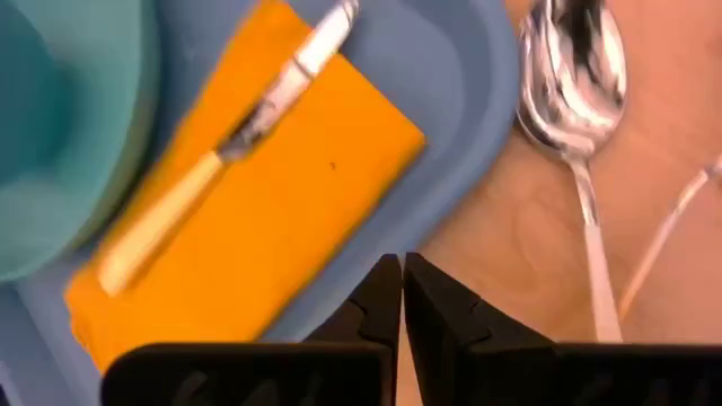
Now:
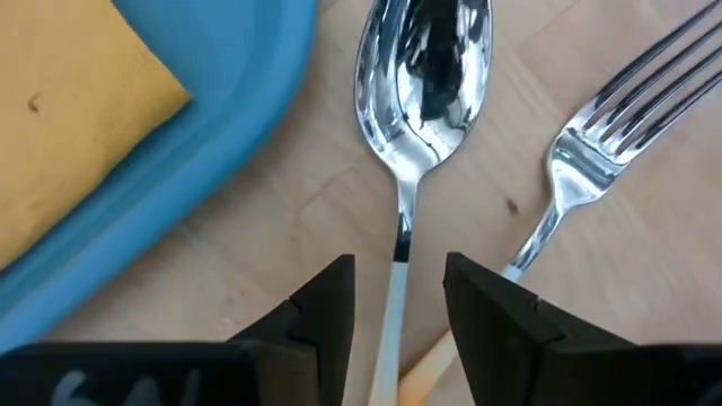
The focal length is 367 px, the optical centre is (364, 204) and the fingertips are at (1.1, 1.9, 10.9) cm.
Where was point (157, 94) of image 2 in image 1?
[407, 141]
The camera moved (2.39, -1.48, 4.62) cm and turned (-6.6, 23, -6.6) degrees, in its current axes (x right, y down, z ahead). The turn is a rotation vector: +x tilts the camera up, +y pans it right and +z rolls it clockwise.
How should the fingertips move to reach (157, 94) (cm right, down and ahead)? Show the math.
Match in image 1: (407, 141)
Lens distortion: small
Corrected for the turn = (407, 141) rotated by (6.6, -23, 6.6) degrees = (266, 90)
Shift in x = 266 - 157 = 109 px
Pixels from centre = 266 - 364 = -98 px
Depth = (focal length * move right - pixels from centre * move ahead) / shift = (367 * 2.39 - (-98) * 4.62) / 109 = (877.13 - (-452.76)) / 109 = 1329.89 / 109 = 12.2 cm
Right of the camera = (x - centre x) * depth / focal length = (157 - 364) * 12.2 / 367 = -6.9 cm
Down from the camera = (y - centre y) * depth / focal length = (94 - 204) * 12.2 / 367 = -3.7 cm
From the fingertips = (right, down, depth) - fingertips = (-6.9, -3.7, 12.2) - (1.1, 1.9, 10.9) = (-8.0, -5.6, 1.3) cm
Is that point where the fingertips would close? no
